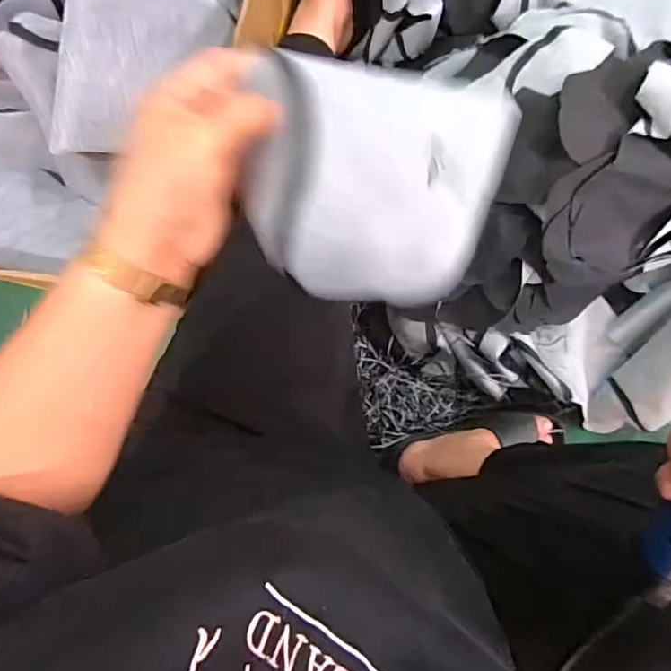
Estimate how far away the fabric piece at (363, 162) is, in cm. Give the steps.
Endpoints: (250, 78), (518, 128)
Physical span ≈ 18.6 cm
Span in pixels = sqrt((518 - 250)^2 + (128 - 78)^2) = 273 px
Focal length ≈ 510 px
Depth = focal length * physical span / span in pixels = 510 * 18.6 / 273 = 34.7 cm
